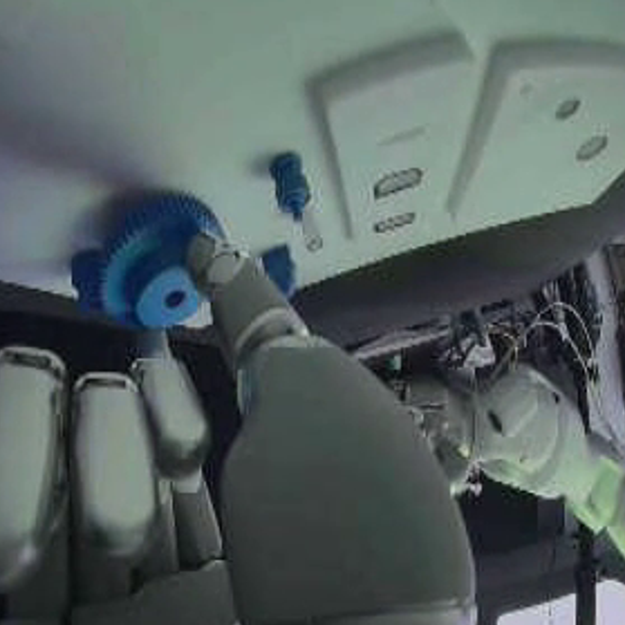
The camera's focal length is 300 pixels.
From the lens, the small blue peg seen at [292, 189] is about 11.6 centimeters away.
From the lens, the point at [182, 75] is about 7.1 centimeters away.
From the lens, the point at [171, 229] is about 11.7 centimeters away.
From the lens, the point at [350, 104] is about 9.3 centimeters away.
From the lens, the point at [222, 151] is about 10.3 centimeters away.
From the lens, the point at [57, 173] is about 7.5 centimeters away.
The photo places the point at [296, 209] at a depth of 11.9 centimeters.
